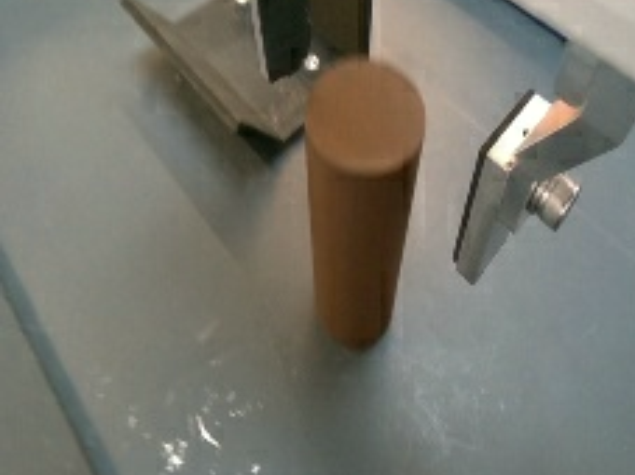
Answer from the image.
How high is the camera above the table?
The camera is at 20.2 cm.
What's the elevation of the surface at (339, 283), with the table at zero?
Its height is 4.6 cm.
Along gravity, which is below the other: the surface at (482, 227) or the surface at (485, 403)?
The surface at (485, 403) is lower.
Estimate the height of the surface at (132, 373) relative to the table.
Its height is 0.0 cm.
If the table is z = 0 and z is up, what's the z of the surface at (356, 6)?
It's 4.0 cm up.
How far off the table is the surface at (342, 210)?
Its height is 8.4 cm.
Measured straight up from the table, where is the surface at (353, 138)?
It's 10.1 cm up.
